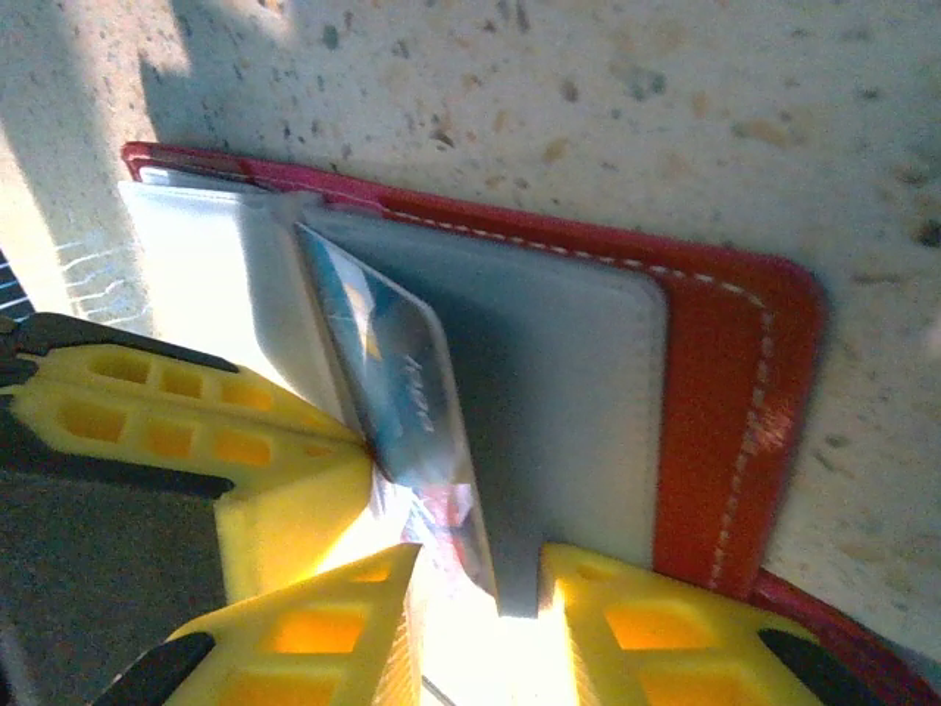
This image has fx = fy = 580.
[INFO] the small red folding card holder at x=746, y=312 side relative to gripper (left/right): right
